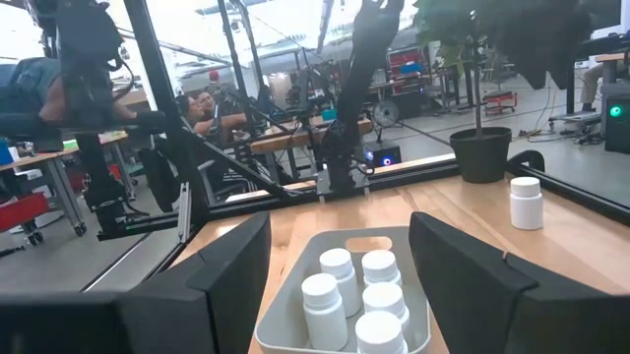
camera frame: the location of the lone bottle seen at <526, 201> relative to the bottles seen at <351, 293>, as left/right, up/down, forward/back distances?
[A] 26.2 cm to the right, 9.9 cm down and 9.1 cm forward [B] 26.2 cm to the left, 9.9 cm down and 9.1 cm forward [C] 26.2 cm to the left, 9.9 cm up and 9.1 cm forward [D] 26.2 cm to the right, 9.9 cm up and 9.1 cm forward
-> [D] 26.2 cm to the right, 9.9 cm up and 9.1 cm forward
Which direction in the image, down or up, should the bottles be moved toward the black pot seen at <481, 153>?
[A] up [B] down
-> [A] up
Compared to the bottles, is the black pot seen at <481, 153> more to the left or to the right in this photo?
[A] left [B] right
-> [B] right
